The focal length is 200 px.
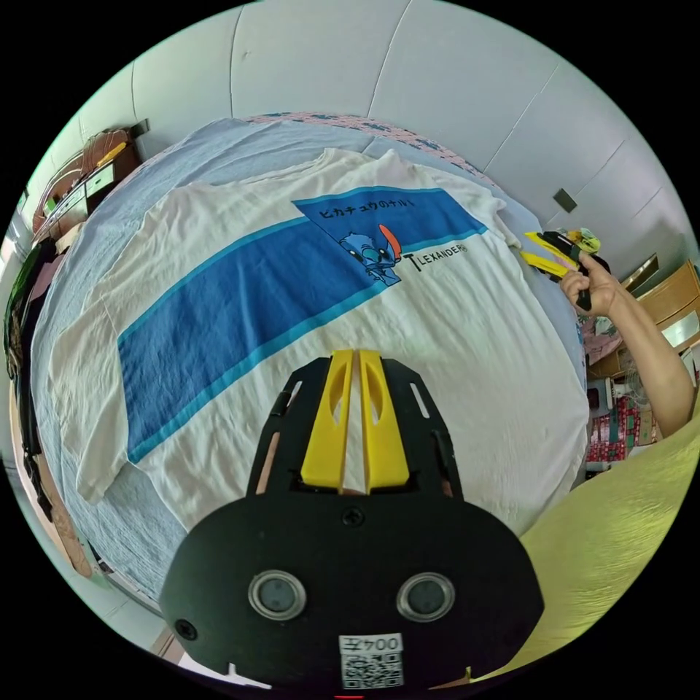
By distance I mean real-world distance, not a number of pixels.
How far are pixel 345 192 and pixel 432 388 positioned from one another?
1.032 feet

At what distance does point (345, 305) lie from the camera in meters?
0.20

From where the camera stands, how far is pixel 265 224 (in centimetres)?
21.7

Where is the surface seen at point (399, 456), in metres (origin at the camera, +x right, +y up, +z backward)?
(0.016, -0.035, -0.067)

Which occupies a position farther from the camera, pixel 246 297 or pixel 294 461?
pixel 246 297

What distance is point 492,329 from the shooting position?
0.780 ft

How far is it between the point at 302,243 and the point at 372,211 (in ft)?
0.42

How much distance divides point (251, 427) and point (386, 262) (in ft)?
0.74

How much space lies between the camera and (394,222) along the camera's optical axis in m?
0.26

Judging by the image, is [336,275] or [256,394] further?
[336,275]

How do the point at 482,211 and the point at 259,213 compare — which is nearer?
the point at 259,213

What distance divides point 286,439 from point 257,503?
0.03 m

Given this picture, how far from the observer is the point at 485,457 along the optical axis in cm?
18.6

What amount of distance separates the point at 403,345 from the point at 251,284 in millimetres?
170

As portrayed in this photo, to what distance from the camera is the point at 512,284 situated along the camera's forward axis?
27.9 centimetres

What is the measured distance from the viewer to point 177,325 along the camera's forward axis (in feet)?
0.53

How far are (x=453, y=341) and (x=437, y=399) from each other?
71mm

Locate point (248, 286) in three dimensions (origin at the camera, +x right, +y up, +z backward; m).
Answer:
(-0.108, 0.071, -0.189)

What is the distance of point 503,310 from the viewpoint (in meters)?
0.25

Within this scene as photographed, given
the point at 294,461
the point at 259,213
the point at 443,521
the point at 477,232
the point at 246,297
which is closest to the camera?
the point at 443,521

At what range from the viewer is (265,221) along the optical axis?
21.8 centimetres

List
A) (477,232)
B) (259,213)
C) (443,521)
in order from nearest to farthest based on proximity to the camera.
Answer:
(443,521), (259,213), (477,232)

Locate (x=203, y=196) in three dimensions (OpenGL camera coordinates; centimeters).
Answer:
(-24.3, 25.7, -21.7)
